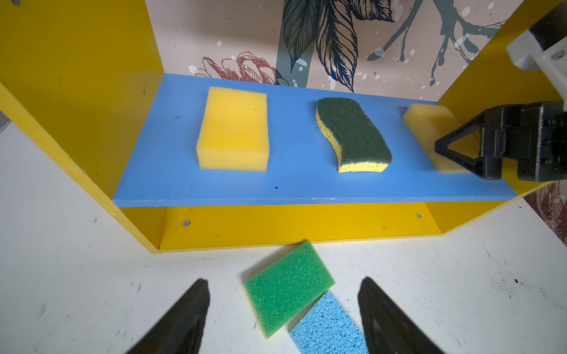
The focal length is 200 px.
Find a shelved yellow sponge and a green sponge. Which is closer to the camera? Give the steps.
Shelved yellow sponge: pixel (233, 145), depth ≈ 19.8 cm
Green sponge: pixel (290, 284), depth ≈ 27.6 cm
Comparison: 19.8 < 27.6
Closer to the camera: shelved yellow sponge
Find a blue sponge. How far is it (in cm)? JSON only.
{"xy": [325, 333], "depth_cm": 25.6}
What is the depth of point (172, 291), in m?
0.266
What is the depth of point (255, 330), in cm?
25.7
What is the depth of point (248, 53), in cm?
45.1
